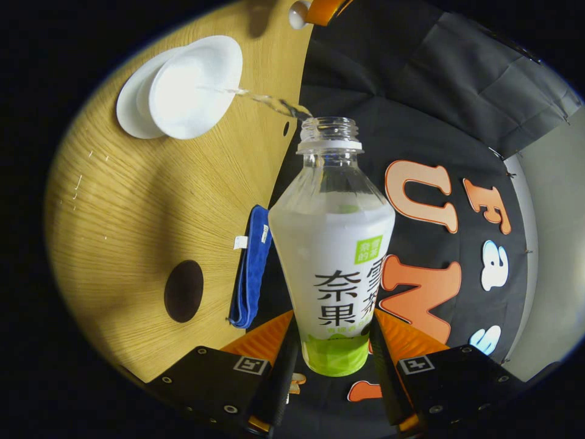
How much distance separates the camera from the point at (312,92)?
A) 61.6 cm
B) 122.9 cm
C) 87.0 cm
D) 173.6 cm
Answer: A
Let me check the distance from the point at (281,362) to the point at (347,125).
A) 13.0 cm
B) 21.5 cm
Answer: A
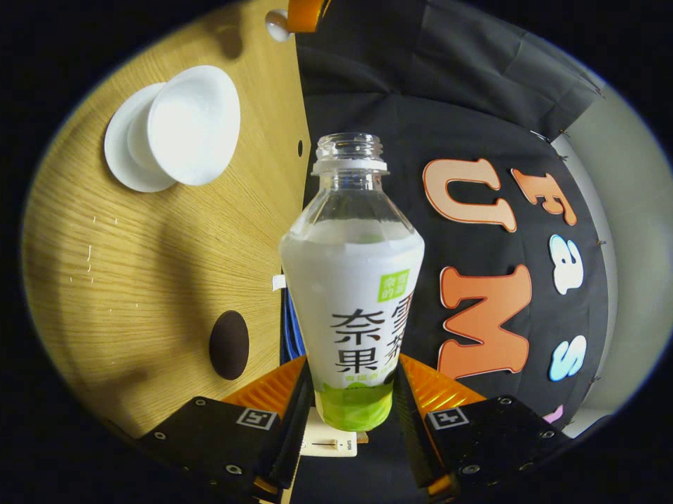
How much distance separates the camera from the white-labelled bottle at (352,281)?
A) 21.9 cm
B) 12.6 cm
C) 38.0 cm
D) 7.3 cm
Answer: D
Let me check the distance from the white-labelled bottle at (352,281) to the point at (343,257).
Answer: 1.0 cm
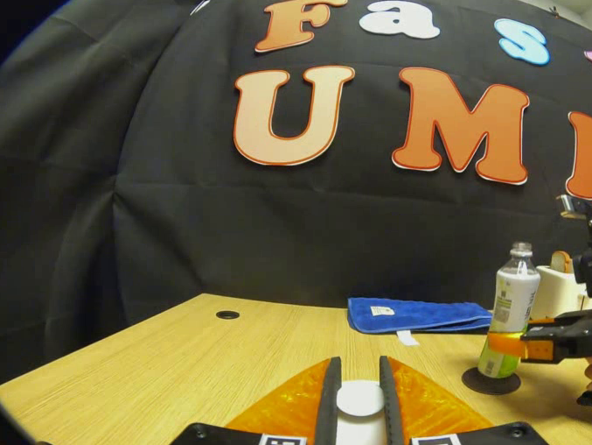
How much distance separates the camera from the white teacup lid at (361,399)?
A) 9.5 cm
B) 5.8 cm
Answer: A
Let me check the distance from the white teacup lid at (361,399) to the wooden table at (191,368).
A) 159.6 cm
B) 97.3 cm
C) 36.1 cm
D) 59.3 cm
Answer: C
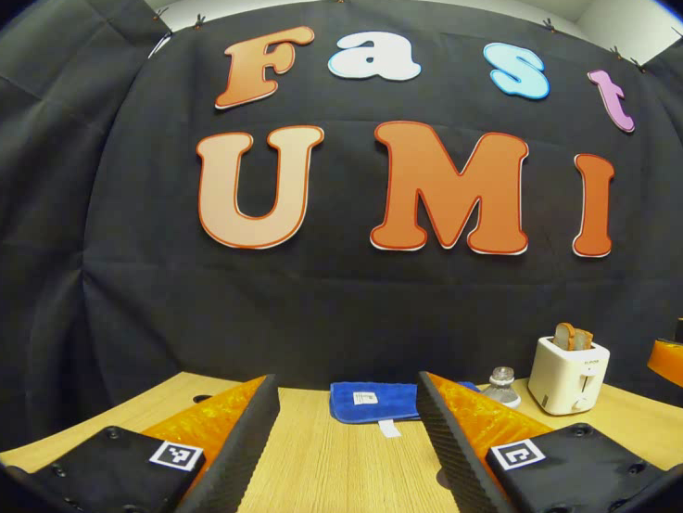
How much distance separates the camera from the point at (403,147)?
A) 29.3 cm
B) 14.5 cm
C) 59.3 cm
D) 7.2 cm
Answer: C
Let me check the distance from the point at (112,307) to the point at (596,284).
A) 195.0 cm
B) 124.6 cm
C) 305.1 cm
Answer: B
